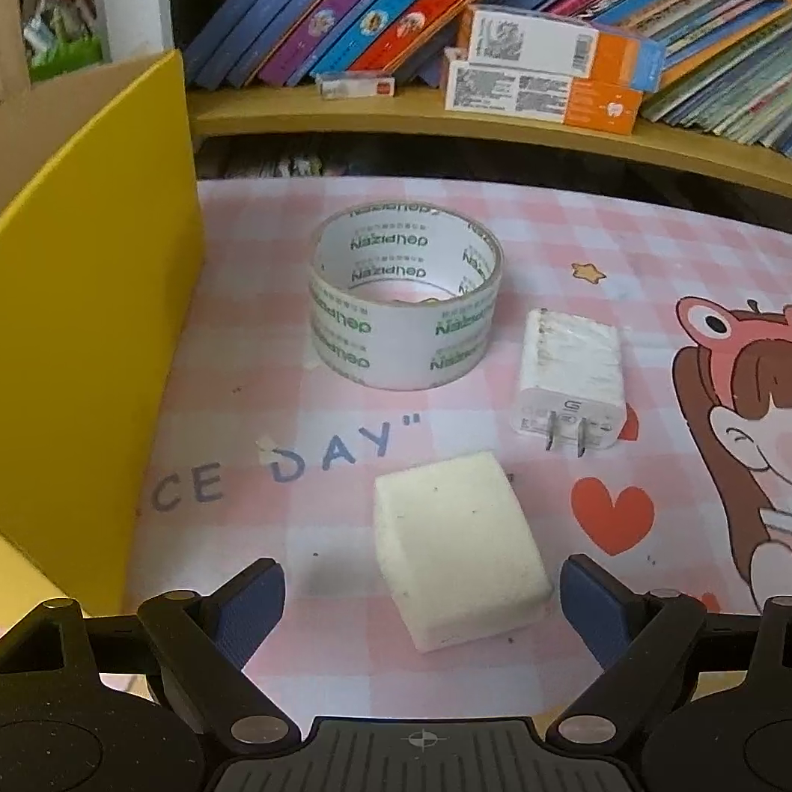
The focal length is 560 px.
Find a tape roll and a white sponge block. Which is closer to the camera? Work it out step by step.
Tape roll: pixel (406, 277), depth ≈ 27.3 cm
White sponge block: pixel (460, 561), depth ≈ 14.8 cm
Comparison: 14.8 < 27.3
Answer: white sponge block
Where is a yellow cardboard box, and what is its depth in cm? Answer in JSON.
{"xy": [14, 257], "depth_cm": 9.9}
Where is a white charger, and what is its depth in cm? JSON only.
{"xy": [572, 375], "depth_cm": 20.6}
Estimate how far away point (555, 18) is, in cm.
30.2
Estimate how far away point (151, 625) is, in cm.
8.2
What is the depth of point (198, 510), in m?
0.186
